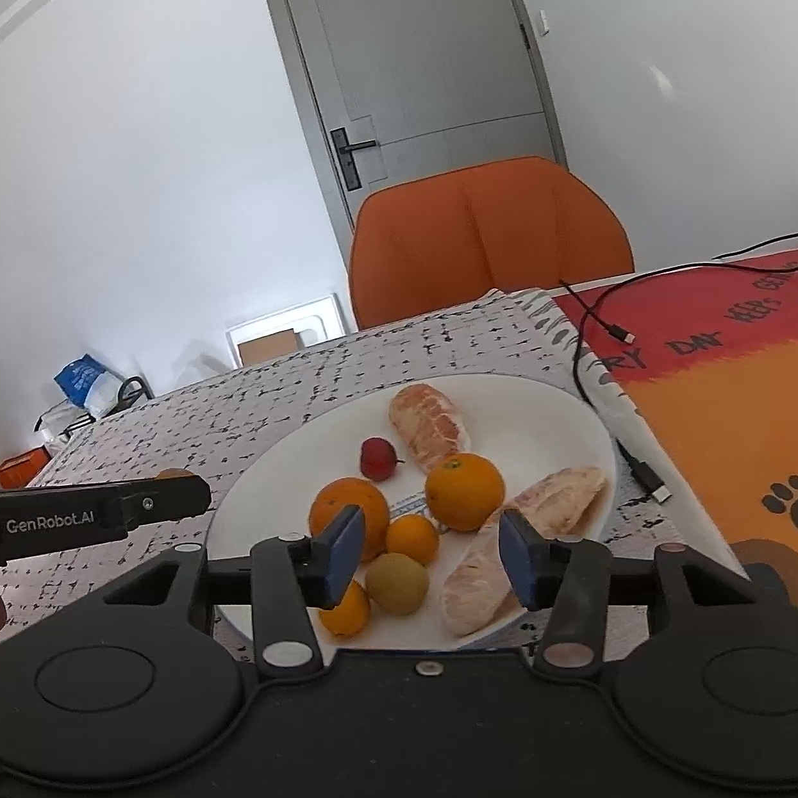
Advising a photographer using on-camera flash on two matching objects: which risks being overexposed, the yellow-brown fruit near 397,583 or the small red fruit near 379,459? the yellow-brown fruit
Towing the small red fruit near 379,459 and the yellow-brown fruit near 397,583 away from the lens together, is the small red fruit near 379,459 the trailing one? no
